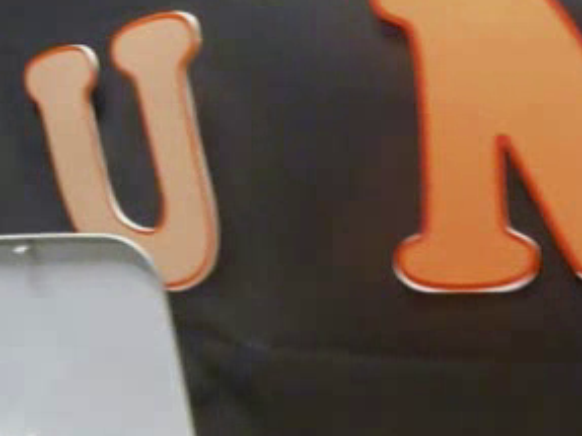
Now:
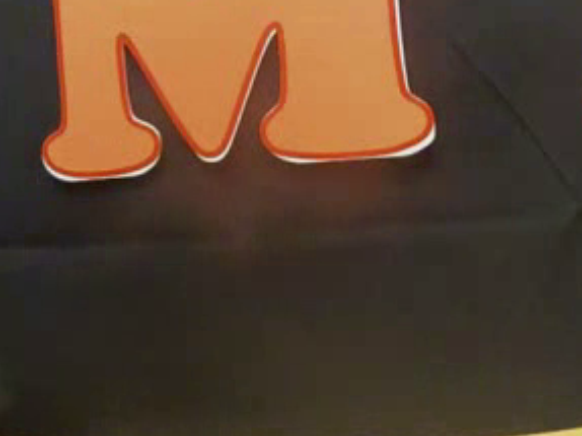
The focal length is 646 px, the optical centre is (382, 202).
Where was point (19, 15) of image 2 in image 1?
[368, 100]
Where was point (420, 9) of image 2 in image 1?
out of view
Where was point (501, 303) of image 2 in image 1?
out of view
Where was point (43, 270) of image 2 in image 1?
[379, 379]
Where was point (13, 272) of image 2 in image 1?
[341, 377]
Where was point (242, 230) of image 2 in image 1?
out of view
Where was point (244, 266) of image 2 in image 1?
out of view
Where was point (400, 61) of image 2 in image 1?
out of view
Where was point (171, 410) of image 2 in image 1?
out of view
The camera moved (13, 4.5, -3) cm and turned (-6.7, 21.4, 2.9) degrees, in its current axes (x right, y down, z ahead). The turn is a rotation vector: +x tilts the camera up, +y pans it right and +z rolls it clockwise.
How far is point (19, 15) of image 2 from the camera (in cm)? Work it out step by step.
Same point in image 1: (368, 100)
Lens distortion: too large to triangulate
Depth by eye ≈ 51.6 cm
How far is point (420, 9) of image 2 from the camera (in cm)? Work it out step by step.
Same point in image 1: out of view, so can't triangulate
Depth by eye ≈ 52.7 cm
